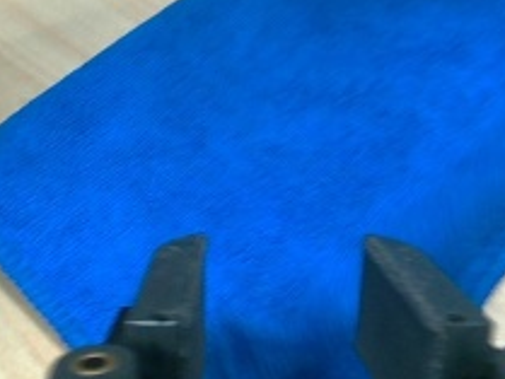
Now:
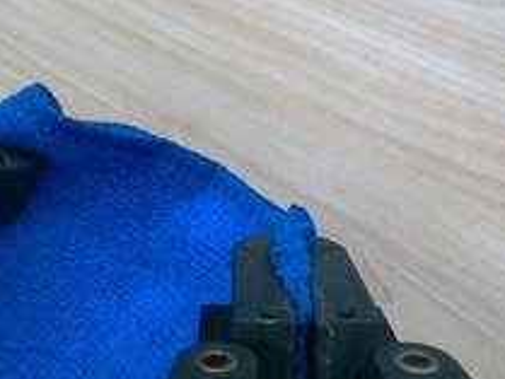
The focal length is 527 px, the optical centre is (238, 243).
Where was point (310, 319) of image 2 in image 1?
on the gripper
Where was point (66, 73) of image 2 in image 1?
out of view
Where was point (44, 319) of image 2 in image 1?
out of view
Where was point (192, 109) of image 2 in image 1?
out of view
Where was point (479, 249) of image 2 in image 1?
out of view
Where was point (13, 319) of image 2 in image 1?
out of view
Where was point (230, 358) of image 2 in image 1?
on the gripper
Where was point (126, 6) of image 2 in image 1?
out of view
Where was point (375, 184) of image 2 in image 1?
out of view
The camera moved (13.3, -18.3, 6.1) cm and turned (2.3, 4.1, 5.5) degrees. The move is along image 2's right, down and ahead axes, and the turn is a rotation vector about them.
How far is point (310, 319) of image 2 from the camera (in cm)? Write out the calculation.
Match in image 1: it moves with the camera, so can't triangulate
Depth ~ 8.2 cm
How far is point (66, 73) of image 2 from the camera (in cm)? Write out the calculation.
Match in image 1: out of view, so can't triangulate
Depth ~ 25.4 cm
